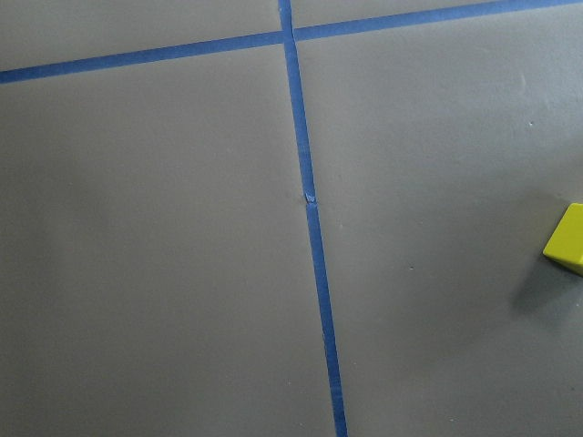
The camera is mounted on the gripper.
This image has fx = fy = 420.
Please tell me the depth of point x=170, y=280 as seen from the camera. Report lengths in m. Approximately 0.355 metres.
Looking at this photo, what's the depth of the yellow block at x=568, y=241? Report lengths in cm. It's about 33.2 centimetres away.
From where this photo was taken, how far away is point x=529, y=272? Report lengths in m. Maybe 0.357 metres.
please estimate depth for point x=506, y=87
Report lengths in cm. I'd say 34.5 centimetres.
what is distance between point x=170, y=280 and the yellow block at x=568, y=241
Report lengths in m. They're about 0.322 metres apart.
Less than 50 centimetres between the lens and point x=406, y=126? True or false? true
